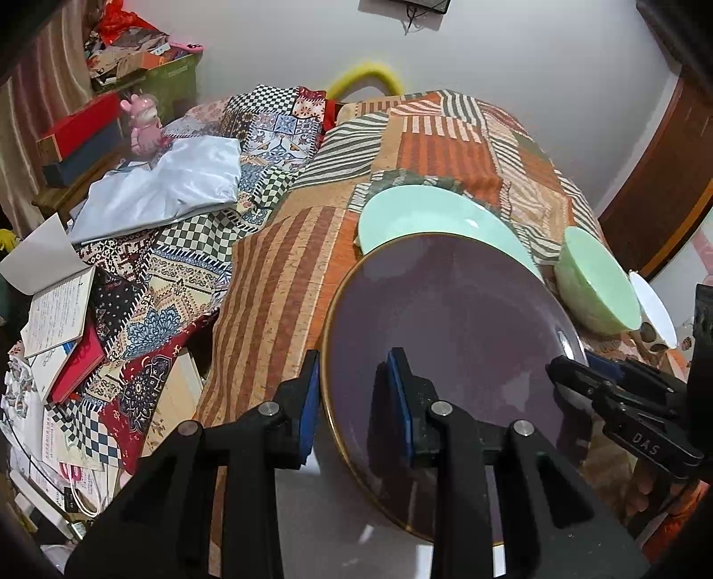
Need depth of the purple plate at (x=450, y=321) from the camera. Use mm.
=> 151
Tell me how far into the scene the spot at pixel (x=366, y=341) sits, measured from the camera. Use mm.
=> 124
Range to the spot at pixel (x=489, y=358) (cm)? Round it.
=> 15
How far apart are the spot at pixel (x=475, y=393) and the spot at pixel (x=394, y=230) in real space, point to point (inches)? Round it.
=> 6
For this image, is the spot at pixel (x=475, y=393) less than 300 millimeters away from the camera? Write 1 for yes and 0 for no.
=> 1
